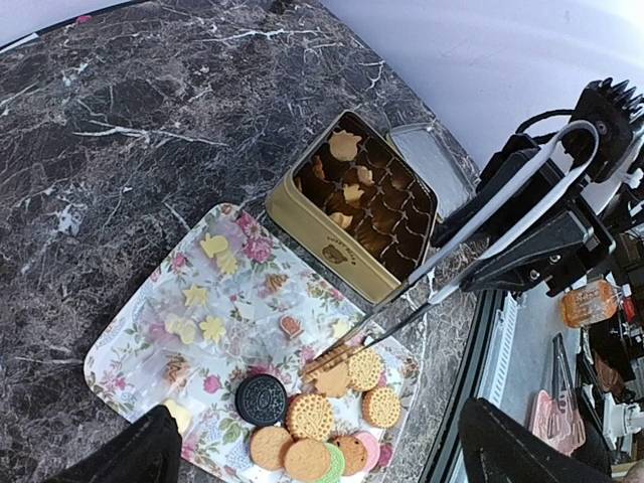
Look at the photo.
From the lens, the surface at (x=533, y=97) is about 62.4 cm away.
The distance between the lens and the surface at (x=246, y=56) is 44.8 cm.
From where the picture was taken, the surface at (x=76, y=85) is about 28.7 cm away.
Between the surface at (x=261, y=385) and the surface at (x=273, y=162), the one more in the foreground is the surface at (x=261, y=385).
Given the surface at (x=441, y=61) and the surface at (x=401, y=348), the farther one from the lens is the surface at (x=441, y=61).
